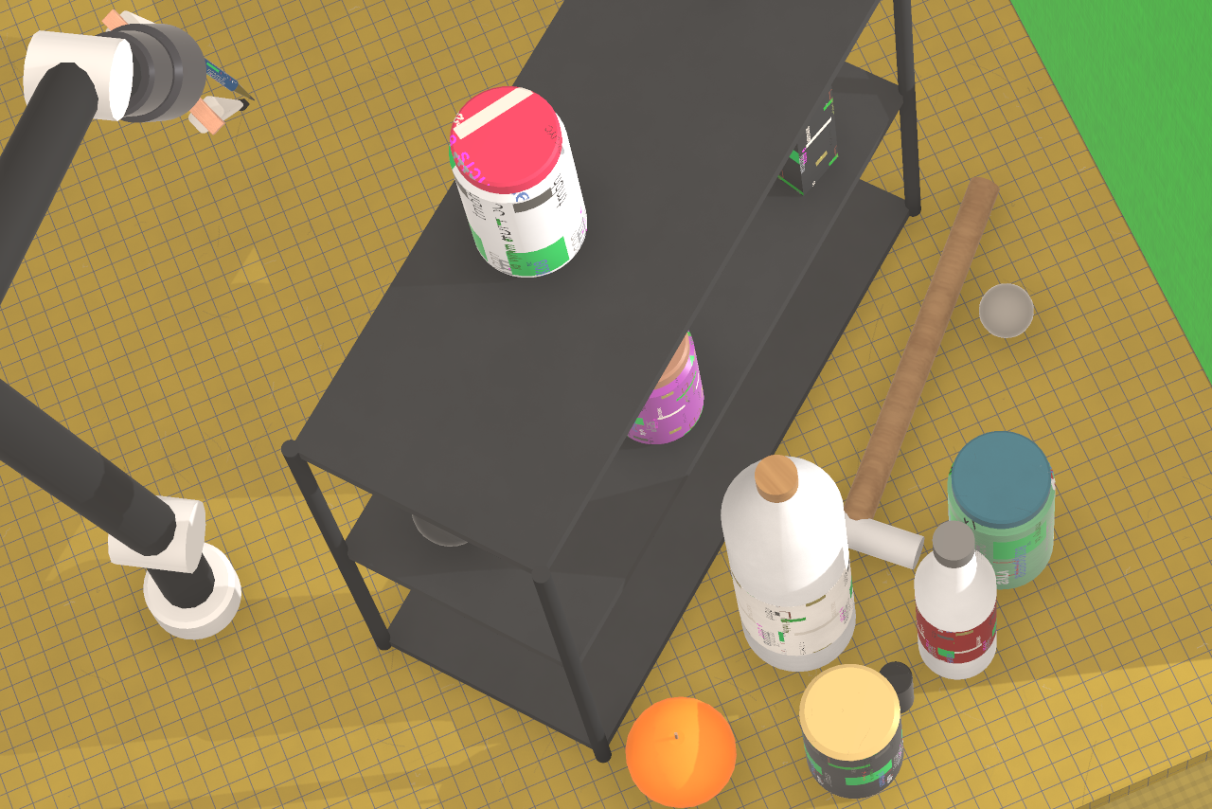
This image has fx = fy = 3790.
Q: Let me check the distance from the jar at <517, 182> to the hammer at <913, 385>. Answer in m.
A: 0.60 m
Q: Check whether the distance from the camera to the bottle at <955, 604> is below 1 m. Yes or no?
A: no
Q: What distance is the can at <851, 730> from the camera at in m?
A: 2.77 m
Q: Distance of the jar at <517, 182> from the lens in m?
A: 2.45 m
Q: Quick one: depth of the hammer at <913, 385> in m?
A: 2.96 m
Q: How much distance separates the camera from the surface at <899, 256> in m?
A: 3.03 m
